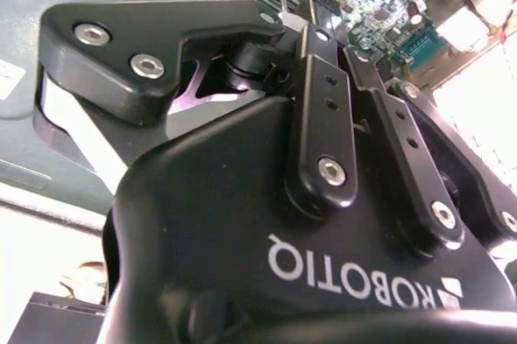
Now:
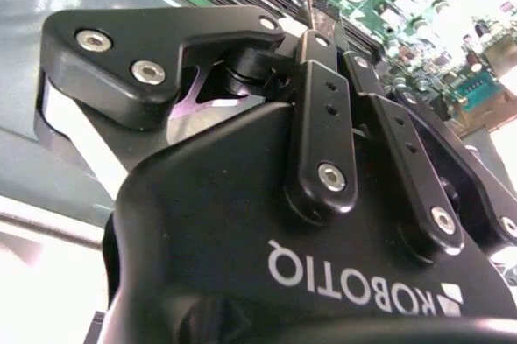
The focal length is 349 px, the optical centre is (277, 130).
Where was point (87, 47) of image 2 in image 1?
moved
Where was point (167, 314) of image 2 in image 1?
on the gripper
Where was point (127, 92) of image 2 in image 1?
moved
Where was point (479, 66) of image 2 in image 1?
[419, 17]
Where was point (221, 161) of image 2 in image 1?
on the gripper
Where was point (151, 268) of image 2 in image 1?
on the gripper
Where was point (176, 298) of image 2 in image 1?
on the gripper
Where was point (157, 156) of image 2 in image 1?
on the gripper
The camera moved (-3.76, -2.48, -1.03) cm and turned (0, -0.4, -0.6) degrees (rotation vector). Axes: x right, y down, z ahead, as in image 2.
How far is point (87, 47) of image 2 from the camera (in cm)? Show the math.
Same point in image 1: it moved, so can't triangulate
Estimated depth ≈ 7.9 cm
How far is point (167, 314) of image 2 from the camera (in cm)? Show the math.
Same point in image 1: it moves with the camera, so can't triangulate
Estimated depth ≈ 5.2 cm
